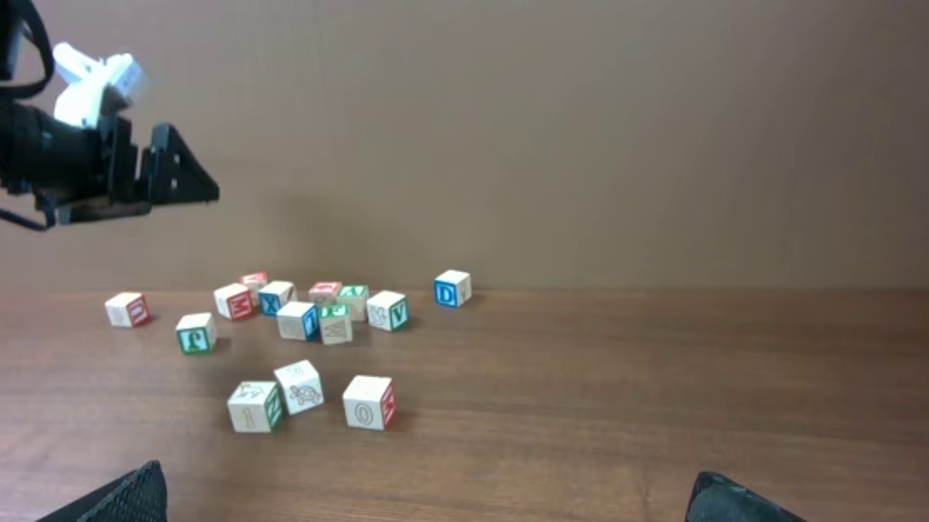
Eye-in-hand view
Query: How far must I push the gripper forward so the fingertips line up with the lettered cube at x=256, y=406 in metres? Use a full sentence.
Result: The gripper's remaining advance to be level with the lettered cube at x=256, y=406 is 0.267m.
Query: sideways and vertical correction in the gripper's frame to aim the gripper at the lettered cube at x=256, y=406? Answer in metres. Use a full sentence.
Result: The in-plane displacement from the gripper axis to the lettered cube at x=256, y=406 amounts to 0.132m left and 0.174m down.
